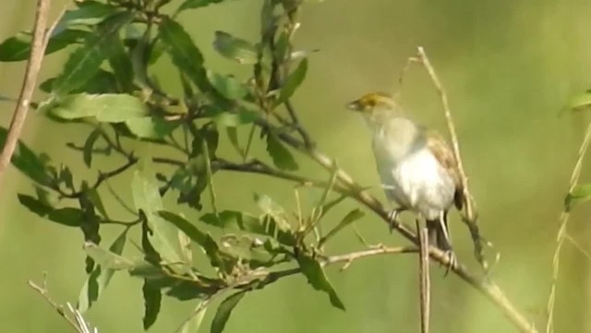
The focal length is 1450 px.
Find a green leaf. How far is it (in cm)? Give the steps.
Position in the image: (99, 107)
Endpoints: (47, 109), (148, 108)
Span in pixels = sqrt((148 - 47)**2 + (109 - 108)**2) = 101 px
Real span ~ 5.0 cm
Depth = focal length * real span / span in pixels = 1450 * 5.0 / 101 = 71.8 cm
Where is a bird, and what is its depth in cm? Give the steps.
Position in the image: (413, 166)
Endpoints: (372, 93), (453, 260)
Span in pixels = sqrt((453 - 372)**2 + (260 - 93)**2) = 186 px
Real span ~ 11.5 cm
Depth = focal length * real span / span in pixels = 1450 * 11.5 / 186 = 89.7 cm
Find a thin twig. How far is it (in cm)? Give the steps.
Position in the image: (458, 159)
Endpoints: (421, 46), (486, 268)
Span in pixels = sqrt((486 - 421)**2 + (268 - 46)**2) = 231 px
Real span ~ 12.4 cm
Depth = focal length * real span / span in pixels = 1450 * 12.4 / 231 = 77.8 cm
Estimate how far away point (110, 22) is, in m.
0.721
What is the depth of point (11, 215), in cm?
108.1
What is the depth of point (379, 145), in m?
0.914
